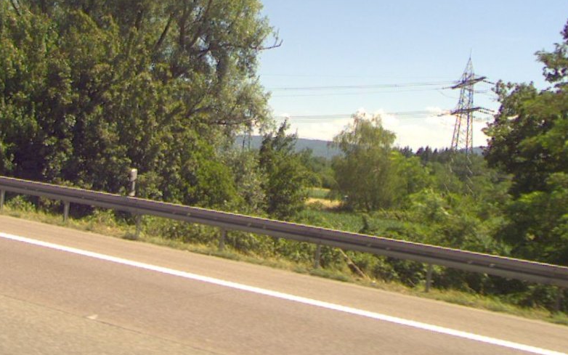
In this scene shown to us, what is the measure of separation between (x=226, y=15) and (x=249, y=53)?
1760 mm

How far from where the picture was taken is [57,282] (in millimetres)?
8276

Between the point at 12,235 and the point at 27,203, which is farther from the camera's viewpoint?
the point at 27,203

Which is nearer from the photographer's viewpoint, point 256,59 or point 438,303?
point 438,303

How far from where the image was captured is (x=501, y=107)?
3249cm

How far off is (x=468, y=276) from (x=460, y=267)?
7.46 ft

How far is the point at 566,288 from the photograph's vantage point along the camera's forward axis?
39.5 feet

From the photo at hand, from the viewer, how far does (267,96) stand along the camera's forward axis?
97.7ft

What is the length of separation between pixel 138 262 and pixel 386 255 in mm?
4414

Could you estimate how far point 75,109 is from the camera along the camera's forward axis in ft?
66.0

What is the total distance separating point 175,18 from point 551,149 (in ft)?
53.8

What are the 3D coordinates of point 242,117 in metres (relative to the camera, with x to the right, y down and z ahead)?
(-1.72, -2.38, 29.34)

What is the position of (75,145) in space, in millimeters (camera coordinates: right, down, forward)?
(-5823, -861, 19449)

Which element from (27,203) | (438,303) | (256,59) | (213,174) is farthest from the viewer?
(256,59)

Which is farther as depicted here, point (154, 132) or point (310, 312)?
point (154, 132)

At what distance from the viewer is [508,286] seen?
14861 millimetres

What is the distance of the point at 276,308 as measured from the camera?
8.82 m

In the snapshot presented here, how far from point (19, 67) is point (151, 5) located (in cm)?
761

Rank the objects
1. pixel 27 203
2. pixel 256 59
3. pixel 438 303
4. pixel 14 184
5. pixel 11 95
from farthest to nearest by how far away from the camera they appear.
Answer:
pixel 256 59
pixel 11 95
pixel 27 203
pixel 14 184
pixel 438 303

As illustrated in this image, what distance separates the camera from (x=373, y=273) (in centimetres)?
1499

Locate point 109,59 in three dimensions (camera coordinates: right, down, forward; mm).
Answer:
(-5088, -3291, 20283)

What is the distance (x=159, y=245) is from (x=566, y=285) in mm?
6997

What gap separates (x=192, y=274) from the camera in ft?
35.5
